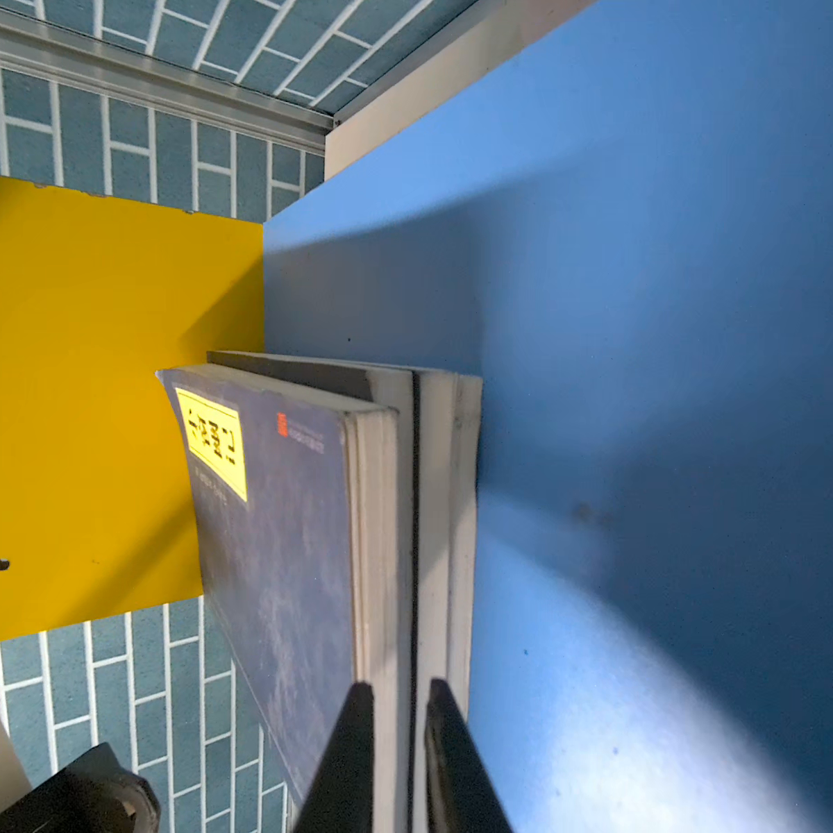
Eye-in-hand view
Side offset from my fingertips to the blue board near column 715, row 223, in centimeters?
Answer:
right by 5.4
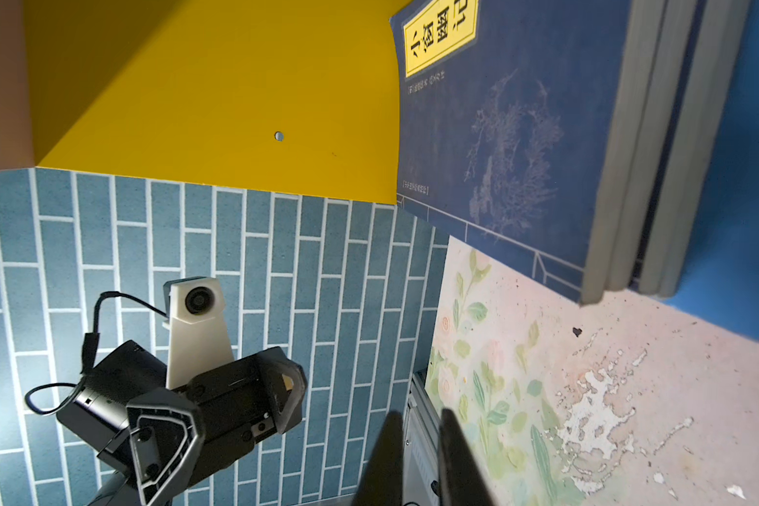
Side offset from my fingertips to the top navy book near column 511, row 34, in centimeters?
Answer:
right by 3.8
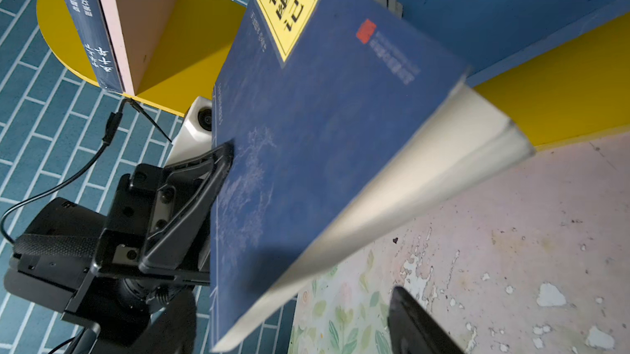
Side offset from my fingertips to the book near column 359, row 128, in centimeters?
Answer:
right by 1.9
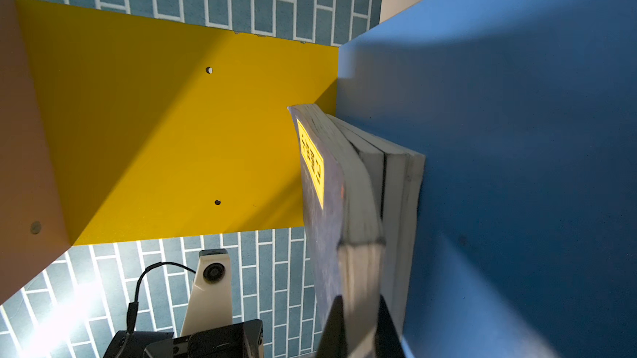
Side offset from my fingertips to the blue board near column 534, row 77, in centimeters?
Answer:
right by 5.3
